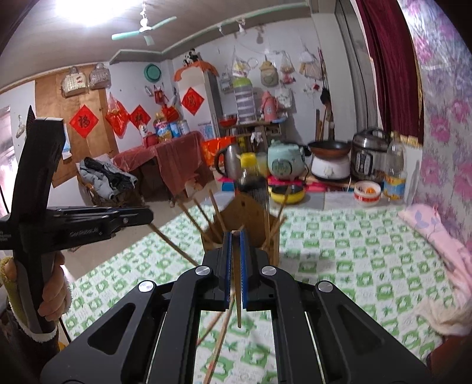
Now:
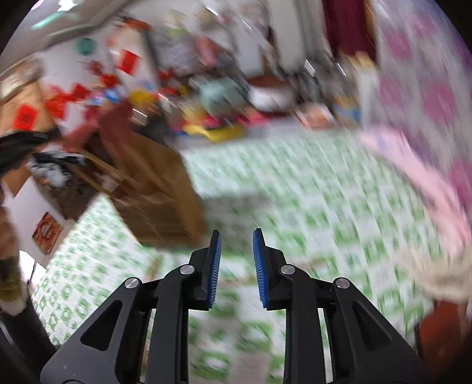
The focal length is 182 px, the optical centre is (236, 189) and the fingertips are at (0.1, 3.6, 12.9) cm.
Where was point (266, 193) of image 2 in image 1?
[326, 255]
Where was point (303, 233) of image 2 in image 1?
[354, 289]
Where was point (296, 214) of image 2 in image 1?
[350, 275]
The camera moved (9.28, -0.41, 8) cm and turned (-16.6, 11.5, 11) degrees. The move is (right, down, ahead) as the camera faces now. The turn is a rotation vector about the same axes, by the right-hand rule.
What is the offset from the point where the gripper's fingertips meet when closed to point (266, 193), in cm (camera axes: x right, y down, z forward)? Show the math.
Same point in image 1: (326, 255)
Lens distortion: too large to triangulate
Estimated depth ≈ 37.4 cm
Right of the camera = (x - centre x) · depth / focal length = (266 - 236) · 37.4 / 182 = 6.2 cm
Down from the camera = (y - centre y) · depth / focal length = (193 - 189) · 37.4 / 182 = 0.8 cm
From the fingertips = (right, down, depth) - fingertips = (6.2, 0.8, 37.4) - (0.1, 3.6, 12.9) = (6.1, -2.8, 24.5) cm
Between the fingers? no
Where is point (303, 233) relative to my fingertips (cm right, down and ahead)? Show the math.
Same point in image 1: (354, 289)
Lens distortion: too large to triangulate
Estimated depth ≈ 27.4 cm
Right of the camera ≈ 10.8 cm
Down from the camera ≈ 7.1 cm
From the fingertips = (right, down, depth) - fingertips = (10.8, 7.1, 27.4) - (0.1, 3.6, 12.9) = (10.7, 3.5, 14.5) cm
Between the fingers? no
